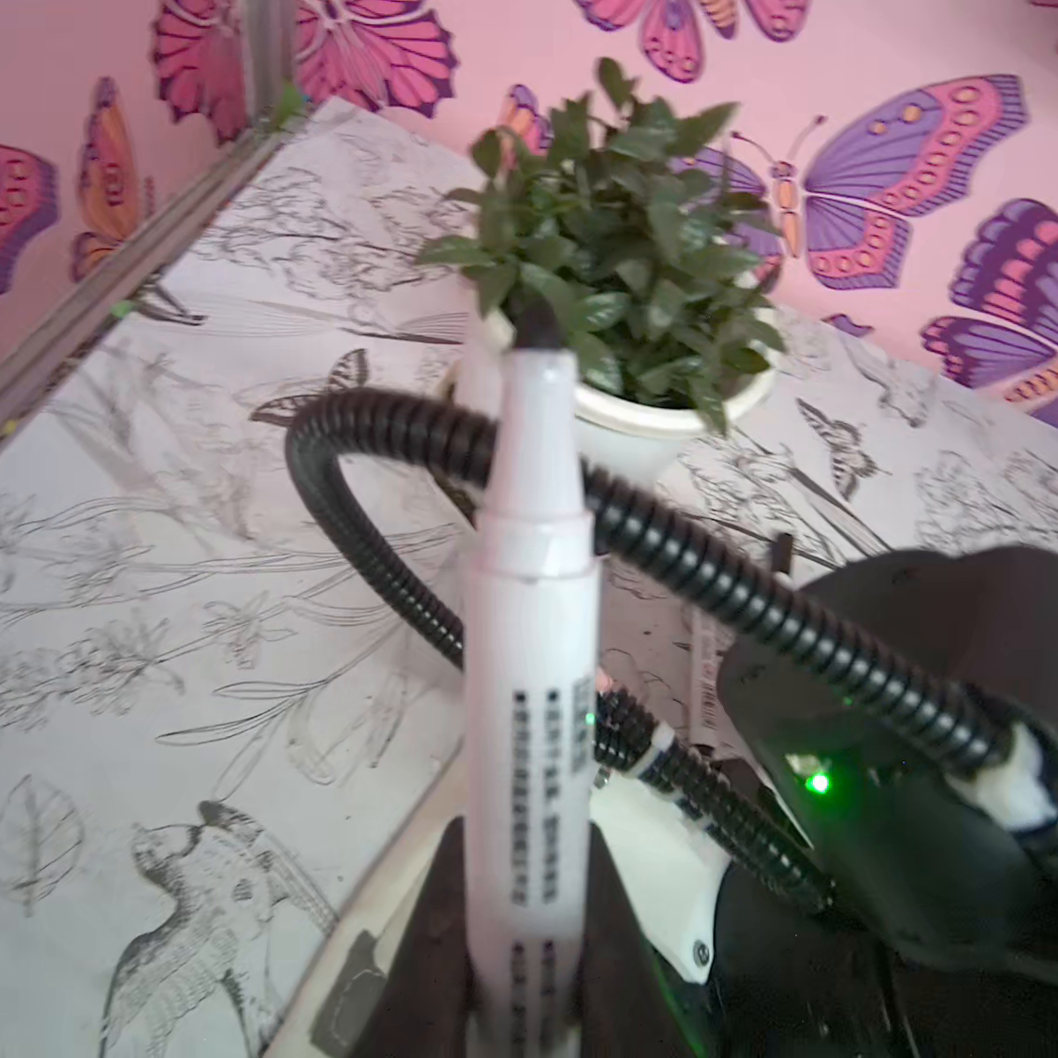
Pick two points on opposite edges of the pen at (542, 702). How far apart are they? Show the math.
Actual size ≈ 1.2 cm
Edges: (466, 702), (594, 702)
Apparent size = 594 - 466 = 128 px
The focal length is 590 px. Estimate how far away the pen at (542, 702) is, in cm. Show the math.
Depth = focal length · actual size / apparent size = 590 · 1.2 / 128 = 5.5 cm
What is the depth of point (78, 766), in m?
0.261
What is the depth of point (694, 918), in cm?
18.6
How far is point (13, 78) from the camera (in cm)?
33.2
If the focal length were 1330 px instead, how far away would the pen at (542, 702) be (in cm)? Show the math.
Depth = focal length · actual size / apparent size = 1330 · 1.2 / 128 = 12.5 cm
